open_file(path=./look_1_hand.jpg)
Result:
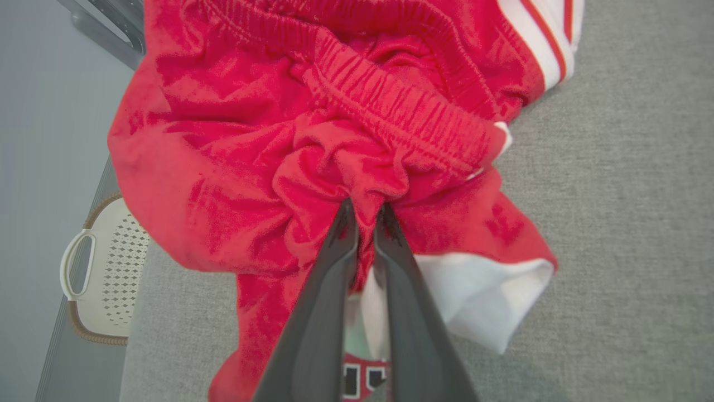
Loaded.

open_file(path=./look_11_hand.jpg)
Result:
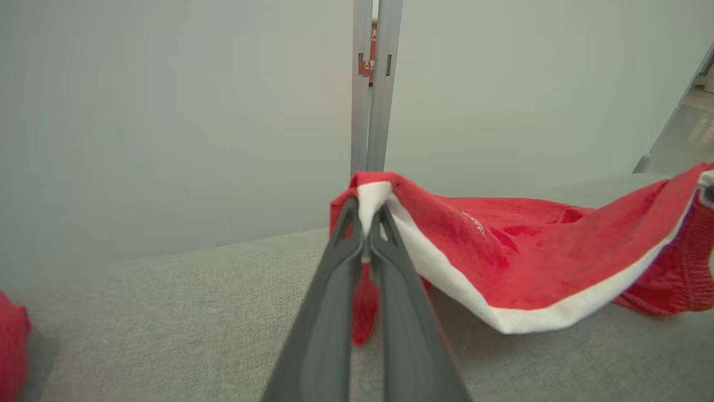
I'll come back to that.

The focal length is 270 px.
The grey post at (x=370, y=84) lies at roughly 19.1 inches from the camera.
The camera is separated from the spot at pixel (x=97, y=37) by 13.5 inches.
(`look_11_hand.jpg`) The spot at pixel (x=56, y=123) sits 14.8 inches from the camera.
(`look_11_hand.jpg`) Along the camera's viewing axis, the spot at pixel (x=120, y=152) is 16.6 inches out.
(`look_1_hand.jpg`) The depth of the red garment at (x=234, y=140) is 5.2 inches.
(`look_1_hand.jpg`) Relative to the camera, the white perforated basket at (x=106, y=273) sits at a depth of 17.8 inches.
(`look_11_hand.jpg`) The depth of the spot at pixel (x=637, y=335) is 7.5 inches.
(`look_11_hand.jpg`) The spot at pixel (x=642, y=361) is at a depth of 6.8 inches.
